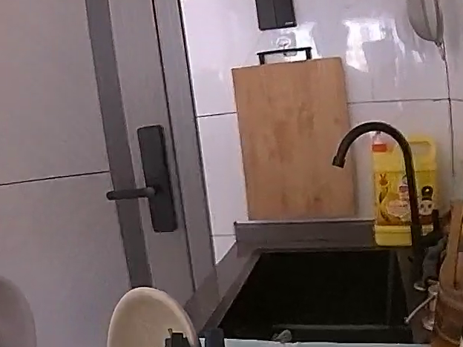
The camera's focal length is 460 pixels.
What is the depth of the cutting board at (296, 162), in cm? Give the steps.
Physical size ~ 36.2 cm
Opposite edges: (286, 62), (302, 218)
Size in the image = sqrt((302 - 286)**2 + (218 - 62)**2) = 157 px
Depth = focal length * physical size / size in the image = 460 * 36.2 / 157 = 106.1 cm
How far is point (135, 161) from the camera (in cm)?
120.1
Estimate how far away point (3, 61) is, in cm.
124.7
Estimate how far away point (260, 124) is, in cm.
101.9
